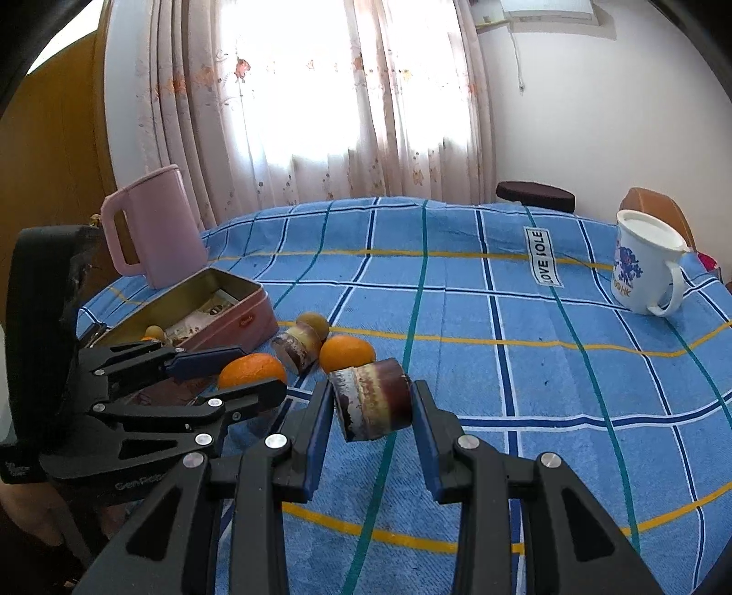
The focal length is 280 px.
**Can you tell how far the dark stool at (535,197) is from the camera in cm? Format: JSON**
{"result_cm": 152.5}

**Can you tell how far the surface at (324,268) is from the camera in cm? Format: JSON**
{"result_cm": 36.7}

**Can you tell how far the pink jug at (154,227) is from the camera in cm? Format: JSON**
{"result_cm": 37.2}

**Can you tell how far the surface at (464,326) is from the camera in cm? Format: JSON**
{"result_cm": 23.6}

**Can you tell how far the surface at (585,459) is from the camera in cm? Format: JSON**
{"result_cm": 11.2}

